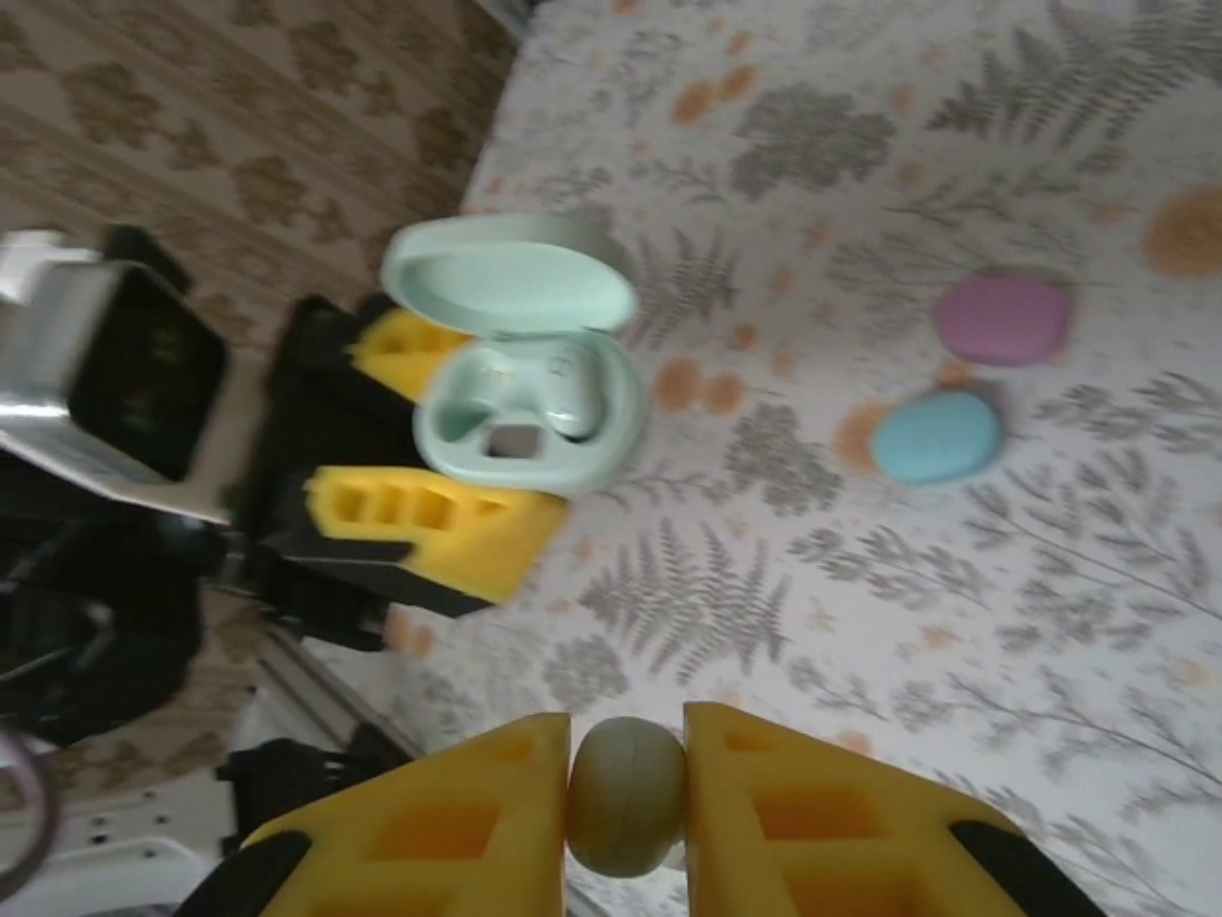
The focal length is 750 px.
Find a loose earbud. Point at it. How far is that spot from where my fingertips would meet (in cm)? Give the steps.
Where the fingertips would meet: at (626, 742), depth ≈ 9.3 cm
Loose earbud: at (629, 795), depth ≈ 8.4 cm
Ahead = object depth - fingertip depth = 8.4 - 9.3 = -0.9 cm
Right of the fingertips ≈ 0.0 cm
Down from the fingertips ≈ 0.2 cm
Straight-line distance = √(ahead² + right² + down²) = √((-0.9)² + 0.0² + 0.2²) = 0.9 cm
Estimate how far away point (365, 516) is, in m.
0.185
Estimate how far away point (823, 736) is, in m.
0.381
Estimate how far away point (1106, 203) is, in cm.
36.3
